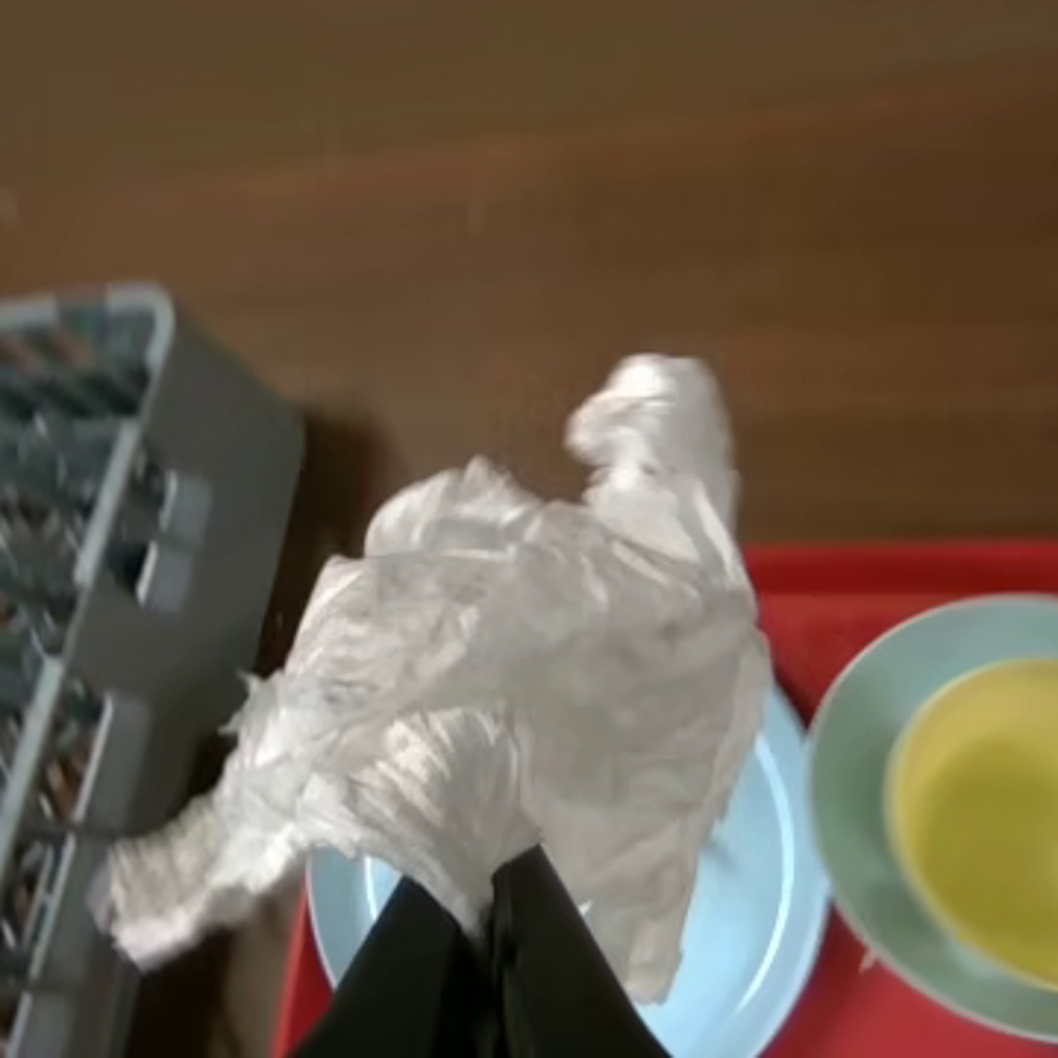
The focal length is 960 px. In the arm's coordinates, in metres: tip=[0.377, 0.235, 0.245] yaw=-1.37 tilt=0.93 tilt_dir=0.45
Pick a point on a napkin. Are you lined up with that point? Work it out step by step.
Napkin: pixel (533, 662)
Going straight down, the gripper lands at: (725, 962)
Gap right in the image ≈ 0.002 m
Gap up in the image ≈ 0.027 m
Image right, in the arm's axes = (cos(yaw), sin(yaw)) = (cos(-1.37), sin(-1.37)) = (0.199, -0.980)
Image up, in the arm's axes = (-sin(yaw), cos(yaw)) = (0.980, 0.199)
Move = gap right × image right + gap up × image up = 0.002 × (0.199, -0.980) + 0.027 × (0.980, 0.199) = (0.027, 0.003) m
Target = tip + move = (0.377, 0.235) + (0.027, 0.003) = (0.404, 0.238) m
Length of the move = √(0.027² + 0.003²) = 0.027 m
Lined up (within 0.02 m)? 0.027 ≥ 0.02, so no
